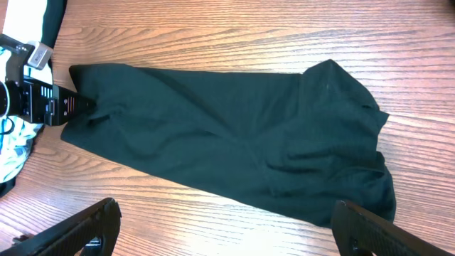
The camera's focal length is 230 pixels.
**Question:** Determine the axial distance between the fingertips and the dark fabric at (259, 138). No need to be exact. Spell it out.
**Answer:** ten inches

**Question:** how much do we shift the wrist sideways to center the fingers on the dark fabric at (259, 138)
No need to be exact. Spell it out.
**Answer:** right by two inches

